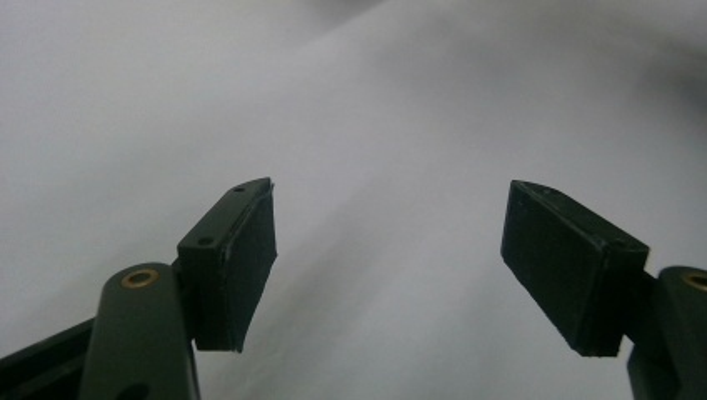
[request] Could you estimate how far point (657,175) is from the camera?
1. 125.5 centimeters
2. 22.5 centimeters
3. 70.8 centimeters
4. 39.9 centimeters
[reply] 2
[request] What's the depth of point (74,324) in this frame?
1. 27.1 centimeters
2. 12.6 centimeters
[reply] 2
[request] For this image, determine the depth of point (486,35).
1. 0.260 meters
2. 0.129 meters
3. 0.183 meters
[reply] 1
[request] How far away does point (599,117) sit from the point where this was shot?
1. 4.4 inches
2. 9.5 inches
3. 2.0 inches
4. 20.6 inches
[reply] 2
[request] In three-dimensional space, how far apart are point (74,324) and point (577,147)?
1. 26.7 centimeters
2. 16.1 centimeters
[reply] 1
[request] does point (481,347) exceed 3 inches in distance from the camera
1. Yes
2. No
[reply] 1
